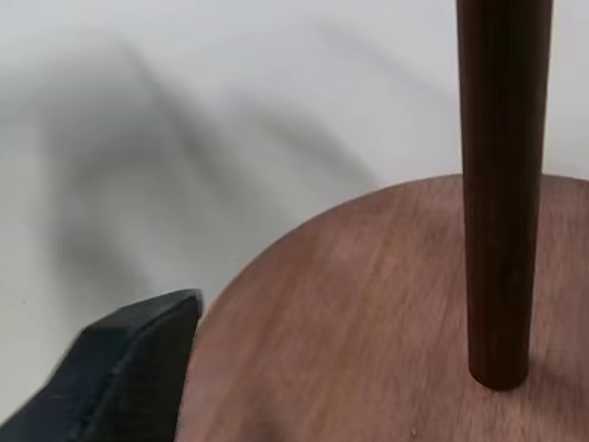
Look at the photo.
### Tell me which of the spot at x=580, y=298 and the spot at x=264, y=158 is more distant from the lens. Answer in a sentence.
The farther one is the spot at x=264, y=158.

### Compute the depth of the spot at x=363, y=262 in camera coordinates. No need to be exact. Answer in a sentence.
The spot at x=363, y=262 sits about 16 cm away.

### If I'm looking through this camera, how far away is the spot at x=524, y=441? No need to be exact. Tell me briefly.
11 cm.

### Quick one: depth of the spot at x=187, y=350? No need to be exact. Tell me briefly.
9 cm from the camera.

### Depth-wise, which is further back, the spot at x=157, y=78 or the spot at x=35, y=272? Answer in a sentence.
The farther one is the spot at x=157, y=78.

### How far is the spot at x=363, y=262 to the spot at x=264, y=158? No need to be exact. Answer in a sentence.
It comes to 8 cm.

